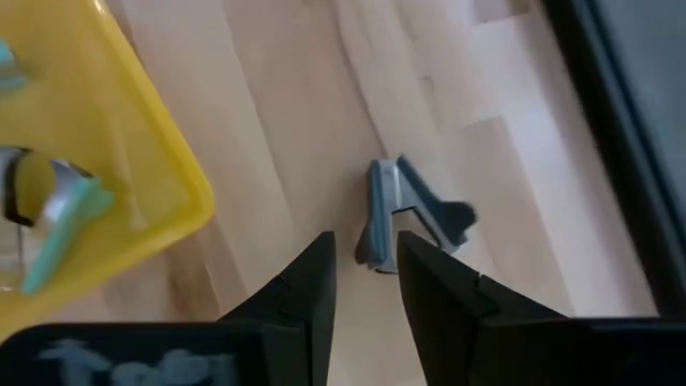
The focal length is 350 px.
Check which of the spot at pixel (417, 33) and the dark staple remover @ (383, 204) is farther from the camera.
The spot at pixel (417, 33).
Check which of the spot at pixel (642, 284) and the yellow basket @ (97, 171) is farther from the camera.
The spot at pixel (642, 284).
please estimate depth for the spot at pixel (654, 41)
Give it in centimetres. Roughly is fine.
21 cm, roughly.
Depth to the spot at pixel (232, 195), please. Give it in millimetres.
The depth is 166 mm.
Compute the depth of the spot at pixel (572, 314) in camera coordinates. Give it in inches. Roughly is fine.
The spot at pixel (572, 314) sits about 8 in away.
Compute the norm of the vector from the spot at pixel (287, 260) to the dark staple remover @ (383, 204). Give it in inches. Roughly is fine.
Approximately 2 in.
